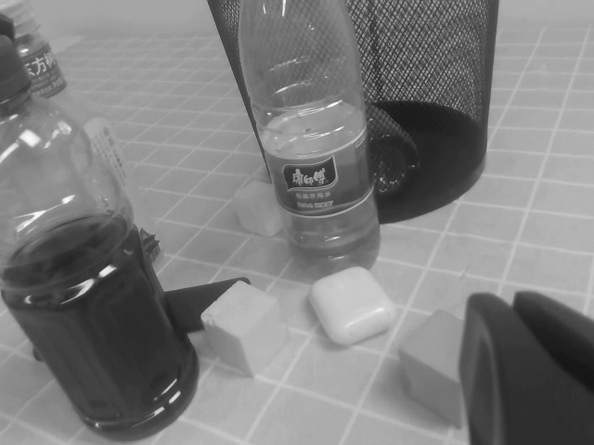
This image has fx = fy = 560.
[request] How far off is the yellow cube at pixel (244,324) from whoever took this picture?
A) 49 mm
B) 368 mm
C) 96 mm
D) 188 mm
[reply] B
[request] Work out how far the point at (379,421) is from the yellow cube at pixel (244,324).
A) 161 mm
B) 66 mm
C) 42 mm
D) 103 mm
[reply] D
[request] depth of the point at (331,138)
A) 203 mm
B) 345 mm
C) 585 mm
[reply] B
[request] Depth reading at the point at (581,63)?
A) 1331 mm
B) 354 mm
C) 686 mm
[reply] C
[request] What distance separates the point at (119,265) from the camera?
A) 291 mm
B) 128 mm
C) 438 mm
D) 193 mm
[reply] A
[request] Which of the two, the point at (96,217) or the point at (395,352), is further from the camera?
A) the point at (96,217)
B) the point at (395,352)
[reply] B
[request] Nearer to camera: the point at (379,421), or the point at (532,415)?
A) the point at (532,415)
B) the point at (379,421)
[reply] A
